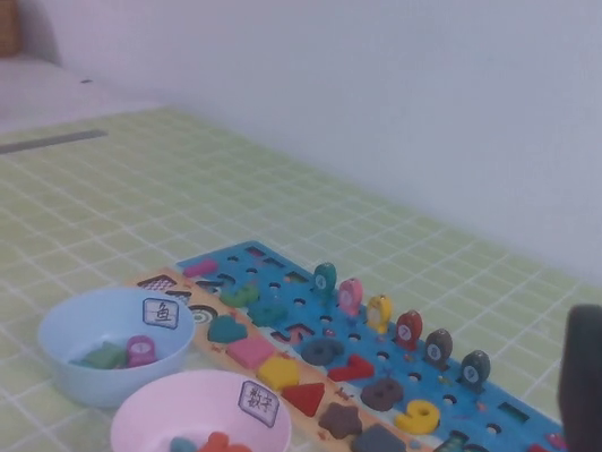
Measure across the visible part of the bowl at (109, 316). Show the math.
Real size: about 11.7 cm
Opposite edges: (53, 374), (181, 304)
Apparent size = sqrt((181 - 53)^2 + (374 - 304)^2) = 146 px
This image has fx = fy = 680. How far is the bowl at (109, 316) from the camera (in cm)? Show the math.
Depth = focal length * real size / apparent size = 680 * 11.7 / 146 = 54.5 cm
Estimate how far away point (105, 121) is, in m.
1.115
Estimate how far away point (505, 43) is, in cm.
81.6
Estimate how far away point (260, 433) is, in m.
0.497
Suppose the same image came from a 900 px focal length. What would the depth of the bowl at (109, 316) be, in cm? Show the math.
Depth = focal length * real size / apparent size = 900 * 11.7 / 146 = 72.1 cm
